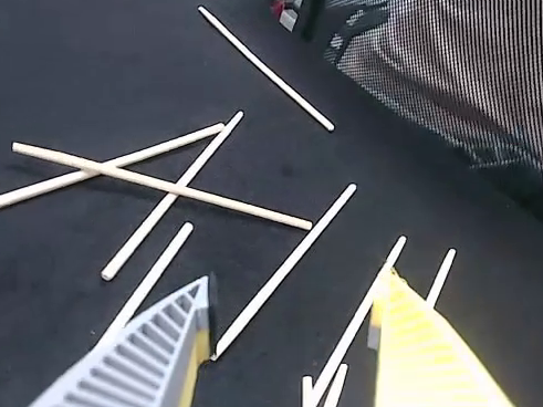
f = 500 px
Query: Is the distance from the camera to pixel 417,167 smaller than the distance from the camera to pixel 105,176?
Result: nope
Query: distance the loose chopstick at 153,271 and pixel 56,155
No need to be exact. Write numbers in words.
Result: ten centimetres
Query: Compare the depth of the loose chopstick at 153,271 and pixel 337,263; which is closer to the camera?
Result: the loose chopstick at 153,271
